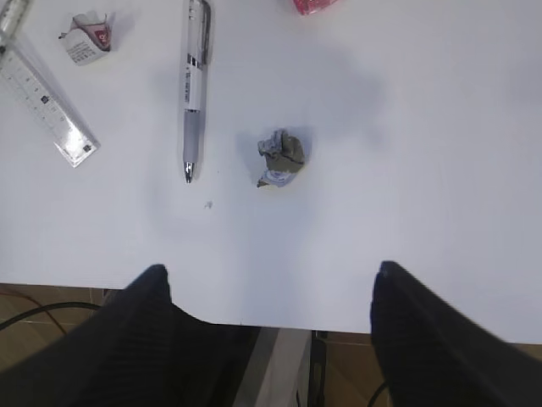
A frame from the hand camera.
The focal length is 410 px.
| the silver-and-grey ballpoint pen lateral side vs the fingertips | left |
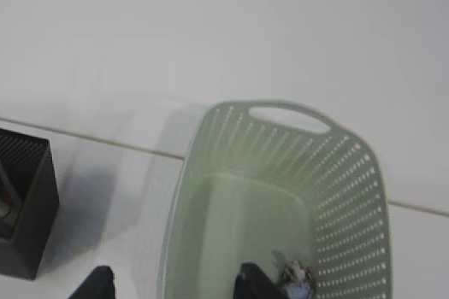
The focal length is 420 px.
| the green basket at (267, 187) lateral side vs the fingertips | right |
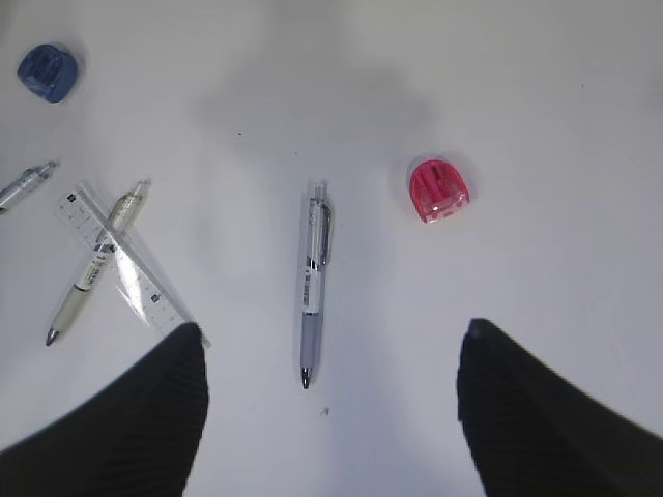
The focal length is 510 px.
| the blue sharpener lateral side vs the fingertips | left |
